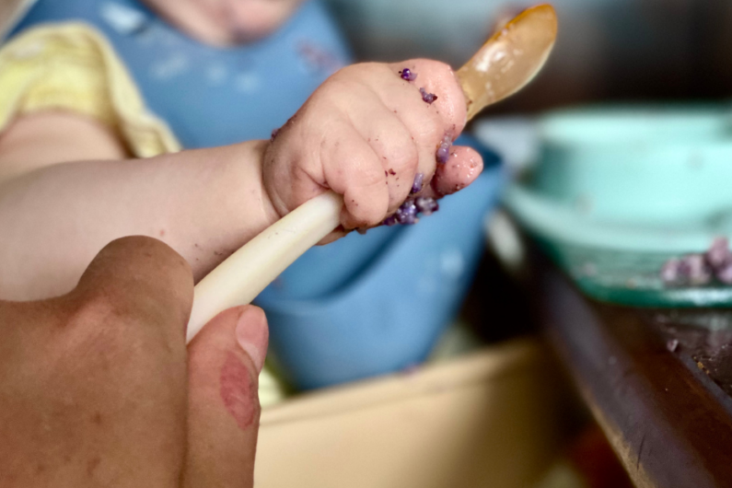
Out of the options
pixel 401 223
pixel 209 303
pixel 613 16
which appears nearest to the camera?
pixel 209 303

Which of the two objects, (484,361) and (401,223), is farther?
(484,361)

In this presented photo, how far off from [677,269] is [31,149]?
0.32 meters

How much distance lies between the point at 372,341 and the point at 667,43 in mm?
678

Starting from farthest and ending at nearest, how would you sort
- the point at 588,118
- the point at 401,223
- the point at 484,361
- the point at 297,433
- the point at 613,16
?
the point at 613,16 > the point at 588,118 > the point at 484,361 > the point at 297,433 > the point at 401,223

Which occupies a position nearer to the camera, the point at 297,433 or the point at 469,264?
the point at 297,433

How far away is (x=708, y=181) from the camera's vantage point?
0.47m

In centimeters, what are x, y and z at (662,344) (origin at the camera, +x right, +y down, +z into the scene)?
(11, 4, 27)

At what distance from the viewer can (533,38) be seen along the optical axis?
0.80 feet

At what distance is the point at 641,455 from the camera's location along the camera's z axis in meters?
0.24

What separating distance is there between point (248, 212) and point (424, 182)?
61mm

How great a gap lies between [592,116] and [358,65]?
18.1 inches

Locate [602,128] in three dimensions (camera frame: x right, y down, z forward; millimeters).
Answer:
(198, -97, 610)

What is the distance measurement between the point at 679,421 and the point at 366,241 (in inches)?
9.0

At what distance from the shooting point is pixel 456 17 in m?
0.87

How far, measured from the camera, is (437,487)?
1.30ft

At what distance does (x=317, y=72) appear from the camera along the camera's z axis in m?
0.51

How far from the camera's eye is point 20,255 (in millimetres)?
283

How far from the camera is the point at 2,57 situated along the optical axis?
1.26 feet

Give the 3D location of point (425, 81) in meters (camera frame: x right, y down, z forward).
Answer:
(0.02, -0.05, 0.23)

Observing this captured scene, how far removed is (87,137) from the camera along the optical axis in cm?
38

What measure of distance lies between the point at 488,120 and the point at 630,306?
52 centimetres
